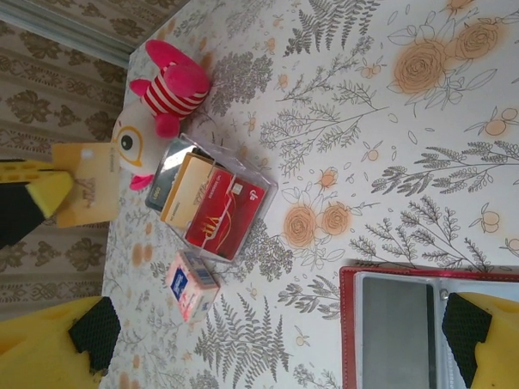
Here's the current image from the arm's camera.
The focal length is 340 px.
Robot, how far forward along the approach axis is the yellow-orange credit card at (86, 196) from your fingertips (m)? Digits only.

0.204

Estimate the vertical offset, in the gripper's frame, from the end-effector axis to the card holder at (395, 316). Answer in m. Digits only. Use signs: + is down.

0.115

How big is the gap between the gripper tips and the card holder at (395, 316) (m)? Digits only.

0.177

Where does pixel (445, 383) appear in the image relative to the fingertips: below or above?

below

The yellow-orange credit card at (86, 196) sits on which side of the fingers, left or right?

left

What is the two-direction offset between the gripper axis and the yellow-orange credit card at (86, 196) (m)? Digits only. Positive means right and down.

[-0.175, 0.069]

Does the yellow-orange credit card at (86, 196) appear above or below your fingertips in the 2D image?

above

